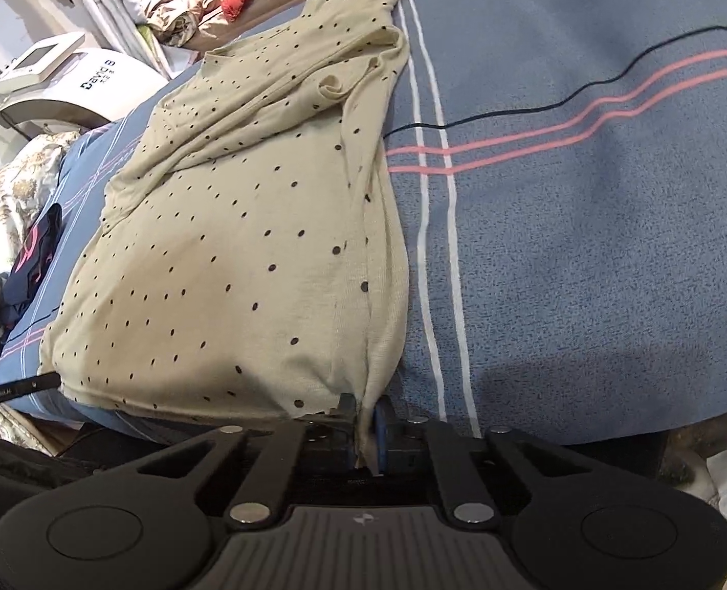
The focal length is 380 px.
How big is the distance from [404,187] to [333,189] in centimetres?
4.5

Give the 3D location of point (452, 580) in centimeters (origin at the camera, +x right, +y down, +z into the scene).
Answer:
(1.2, 3.8, 4.0)

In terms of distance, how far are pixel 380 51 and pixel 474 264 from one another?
0.228 metres

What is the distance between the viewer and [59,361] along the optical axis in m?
0.320

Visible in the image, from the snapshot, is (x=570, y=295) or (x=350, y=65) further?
(x=350, y=65)

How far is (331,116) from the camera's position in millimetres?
252

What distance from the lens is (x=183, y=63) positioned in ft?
3.697

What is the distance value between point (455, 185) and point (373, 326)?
8.1 cm

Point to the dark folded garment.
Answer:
(36, 257)

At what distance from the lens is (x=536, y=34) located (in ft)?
0.687

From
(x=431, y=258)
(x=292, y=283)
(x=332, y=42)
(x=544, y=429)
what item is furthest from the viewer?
(x=332, y=42)

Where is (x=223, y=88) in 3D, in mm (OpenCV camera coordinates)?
(-179, -268, 418)

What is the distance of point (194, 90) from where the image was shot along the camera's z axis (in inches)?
18.66

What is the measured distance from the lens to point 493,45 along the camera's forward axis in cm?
23.1

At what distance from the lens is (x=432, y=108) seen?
21.5cm

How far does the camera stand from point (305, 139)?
255 millimetres

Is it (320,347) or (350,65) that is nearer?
(320,347)

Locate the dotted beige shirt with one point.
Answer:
(220, 242)

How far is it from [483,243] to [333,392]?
9.1 cm
